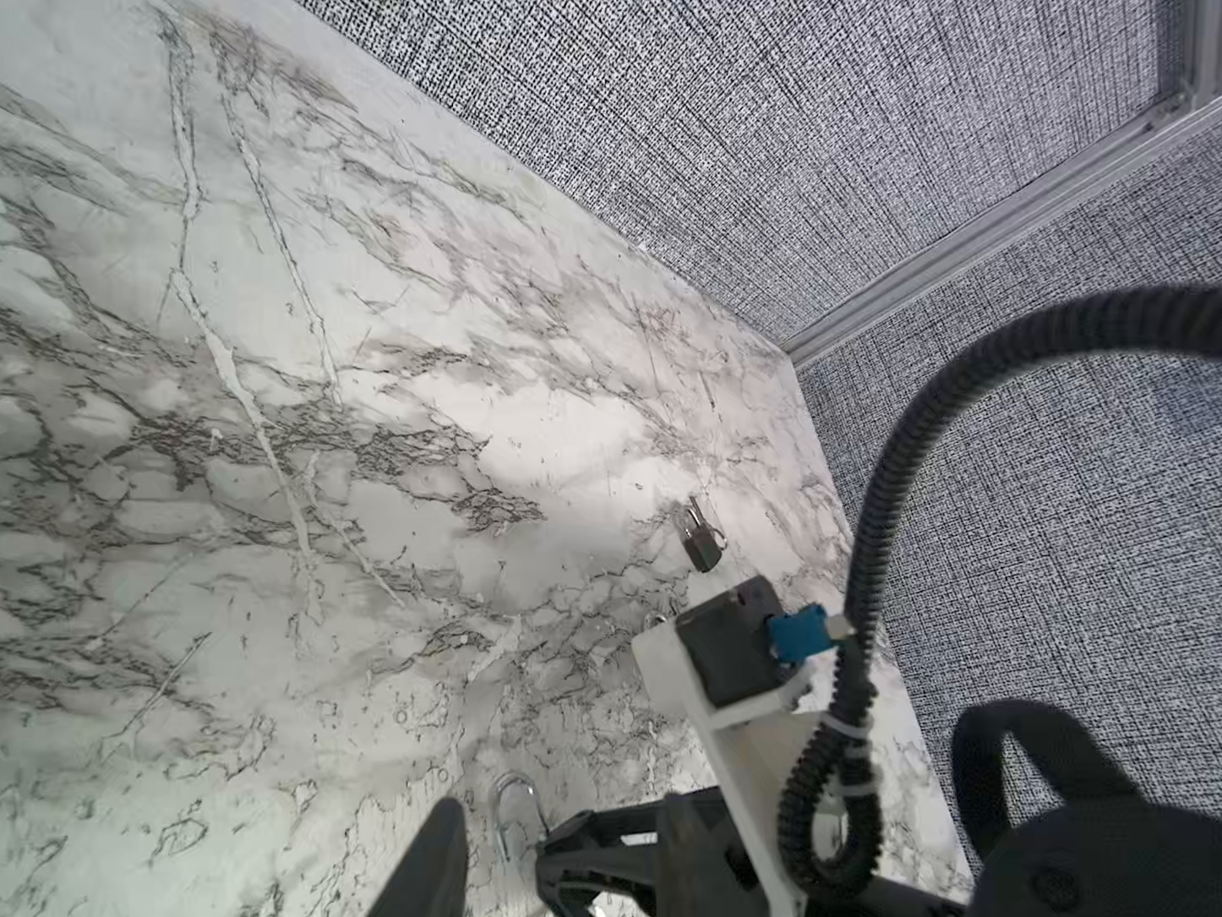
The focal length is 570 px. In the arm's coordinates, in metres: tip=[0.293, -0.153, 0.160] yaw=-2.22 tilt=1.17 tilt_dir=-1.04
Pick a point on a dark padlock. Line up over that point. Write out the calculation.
Dark padlock: at (695, 530)
Spot straight below the gripper: (554, 831)
Offset right in the picture ≈ 0.285 m
Offset up in the picture ≈ 0.217 m
Picture right, in the arm's axes = (cos(yaw), sin(yaw)) = (cos(-2.22), sin(-2.22)) = (-0.605, -0.797)
Picture up, in the arm's axes = (-sin(yaw), cos(yaw)) = (0.797, -0.605)
Move = offset right × picture right + offset up × picture up = 0.285 × (-0.605, -0.797) + 0.217 × (0.797, -0.605) = (0.001, -0.358) m
Goal = tip + move = (0.293, -0.153) + (0.001, -0.358) = (0.294, -0.511) m
Length of the move = √(0.001² + (-0.358)²) = 0.358 m
Lined up before the move (within 0.02 m)? 0.358 ≥ 0.02, so no
